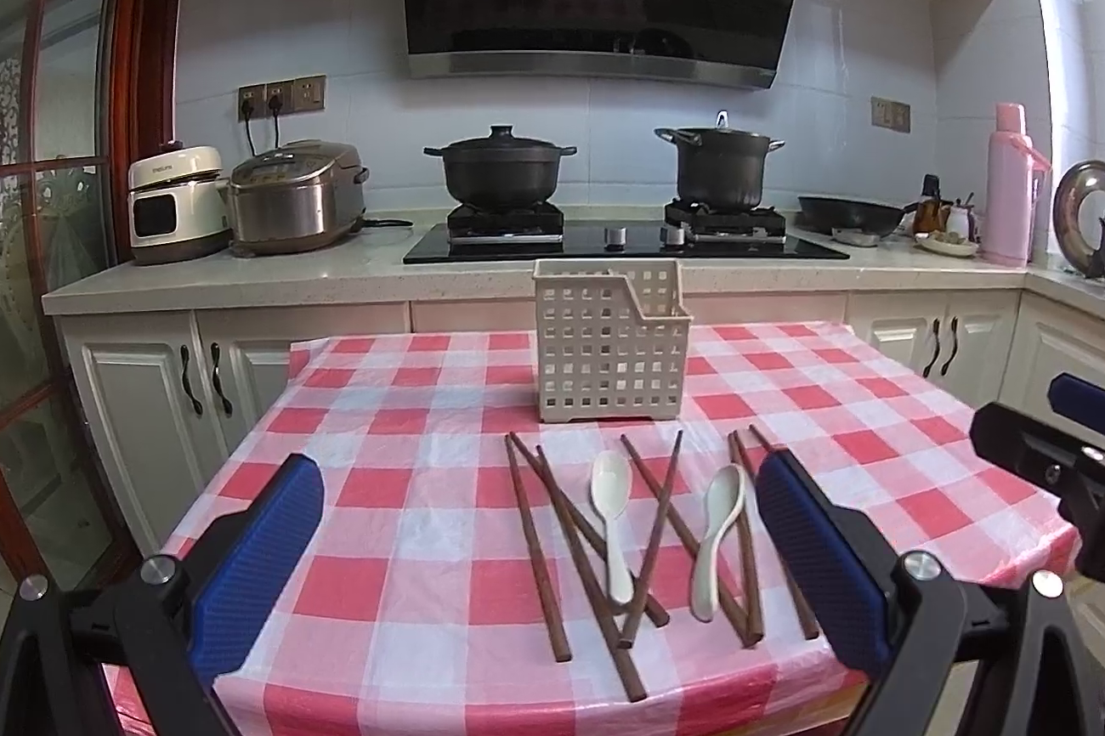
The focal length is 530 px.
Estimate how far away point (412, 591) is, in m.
0.292
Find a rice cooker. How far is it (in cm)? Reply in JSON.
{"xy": [177, 213], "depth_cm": 88.1}
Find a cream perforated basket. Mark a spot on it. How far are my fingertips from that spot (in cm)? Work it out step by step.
Where the fingertips would meet: pixel (540, 448), depth: about 13.1 cm
Cream perforated basket: pixel (611, 321), depth: about 47.6 cm
Ahead = object depth - fingertip depth = 47.6 - 13.1 = 34.5 cm
Right of the fingertips: about 6.4 cm
Down from the fingertips: about -2.5 cm
Total distance = sqrt(ahead^2 + right^2 + down^2) = sqrt(34.5^2 + 6.4^2 + (-2.5)^2) = 35.2 cm
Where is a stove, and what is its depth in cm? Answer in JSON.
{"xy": [522, 233], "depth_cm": 96.5}
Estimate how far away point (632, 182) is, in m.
1.320
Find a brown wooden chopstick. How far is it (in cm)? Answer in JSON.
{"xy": [526, 517], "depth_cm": 36.6}
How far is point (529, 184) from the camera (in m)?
0.957
